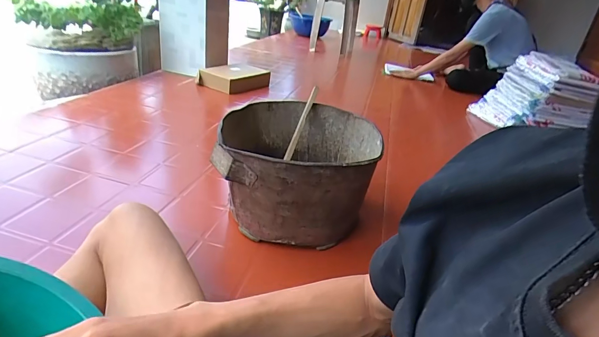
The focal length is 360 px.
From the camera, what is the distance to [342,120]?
93.0 centimetres

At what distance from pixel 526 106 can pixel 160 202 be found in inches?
60.40

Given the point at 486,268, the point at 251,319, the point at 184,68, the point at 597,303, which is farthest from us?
the point at 184,68

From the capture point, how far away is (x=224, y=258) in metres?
0.723

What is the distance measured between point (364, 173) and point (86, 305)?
492mm

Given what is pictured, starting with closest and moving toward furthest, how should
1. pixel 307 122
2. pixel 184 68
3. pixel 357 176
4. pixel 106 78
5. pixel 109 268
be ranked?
pixel 109 268, pixel 357 176, pixel 307 122, pixel 106 78, pixel 184 68

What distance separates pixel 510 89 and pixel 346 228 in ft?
4.467

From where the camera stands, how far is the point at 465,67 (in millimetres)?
2431

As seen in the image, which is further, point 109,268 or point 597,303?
point 109,268

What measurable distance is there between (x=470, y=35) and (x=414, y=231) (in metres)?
2.266

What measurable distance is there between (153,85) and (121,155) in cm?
66.9

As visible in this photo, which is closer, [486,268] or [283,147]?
[486,268]

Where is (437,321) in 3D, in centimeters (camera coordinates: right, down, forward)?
(8.1, 9.0, 21.0)

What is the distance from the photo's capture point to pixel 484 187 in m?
0.230

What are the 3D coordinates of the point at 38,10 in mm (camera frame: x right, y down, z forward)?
(-1211, -735, 1672)

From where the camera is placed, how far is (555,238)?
180 millimetres

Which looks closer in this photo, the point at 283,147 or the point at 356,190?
the point at 356,190

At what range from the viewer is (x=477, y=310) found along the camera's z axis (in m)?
0.189

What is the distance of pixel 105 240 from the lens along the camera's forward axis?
1.829 ft

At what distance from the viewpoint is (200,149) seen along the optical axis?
3.830 feet

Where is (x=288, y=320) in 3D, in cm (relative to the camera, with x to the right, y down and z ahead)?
(-1.2, 16.4, 38.8)

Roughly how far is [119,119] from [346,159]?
0.944 metres

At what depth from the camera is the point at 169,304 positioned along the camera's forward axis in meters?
0.458
